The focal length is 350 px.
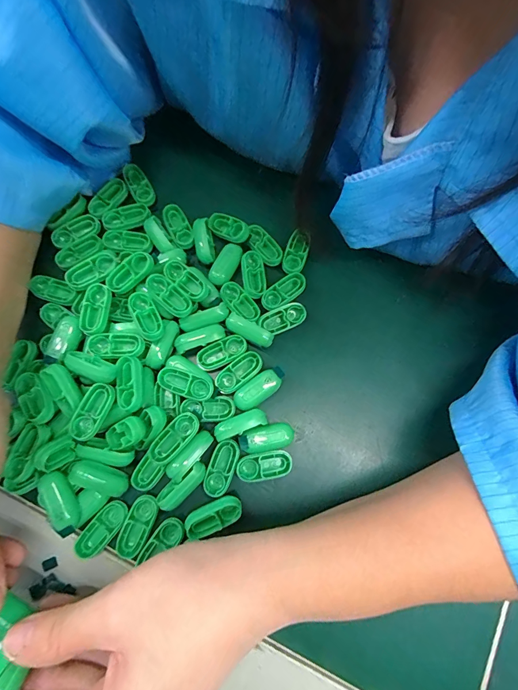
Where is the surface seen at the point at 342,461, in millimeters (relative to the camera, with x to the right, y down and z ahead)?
(53, 73, 223)

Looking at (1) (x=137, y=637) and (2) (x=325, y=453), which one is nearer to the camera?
(1) (x=137, y=637)

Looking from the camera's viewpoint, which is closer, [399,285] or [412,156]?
[412,156]

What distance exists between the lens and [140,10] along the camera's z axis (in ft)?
0.573

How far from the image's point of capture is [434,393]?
0.237 metres

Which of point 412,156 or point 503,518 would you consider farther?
point 412,156

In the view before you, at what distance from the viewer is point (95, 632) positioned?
141mm

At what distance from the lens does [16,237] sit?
0.212 meters

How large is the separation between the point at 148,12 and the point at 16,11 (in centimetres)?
6.1

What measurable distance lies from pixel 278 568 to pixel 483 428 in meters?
0.123

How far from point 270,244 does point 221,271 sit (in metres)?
0.041

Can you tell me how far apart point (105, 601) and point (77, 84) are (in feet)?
0.829

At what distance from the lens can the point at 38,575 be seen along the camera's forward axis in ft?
0.670

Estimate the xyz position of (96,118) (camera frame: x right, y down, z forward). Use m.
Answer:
(-0.095, -0.133, 0.207)

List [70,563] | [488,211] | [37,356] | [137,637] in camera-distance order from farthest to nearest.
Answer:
1. [37,356]
2. [70,563]
3. [488,211]
4. [137,637]

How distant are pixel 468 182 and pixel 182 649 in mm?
243

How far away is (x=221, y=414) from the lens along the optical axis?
22.4cm

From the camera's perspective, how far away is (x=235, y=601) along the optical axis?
0.140 meters

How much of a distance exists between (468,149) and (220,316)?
163mm

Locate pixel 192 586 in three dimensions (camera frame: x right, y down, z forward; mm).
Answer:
(-26, 96, 140)

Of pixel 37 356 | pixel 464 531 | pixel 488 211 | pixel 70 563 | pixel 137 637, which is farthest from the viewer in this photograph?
pixel 37 356

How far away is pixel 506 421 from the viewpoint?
0.578 feet

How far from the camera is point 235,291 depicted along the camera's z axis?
0.809 ft
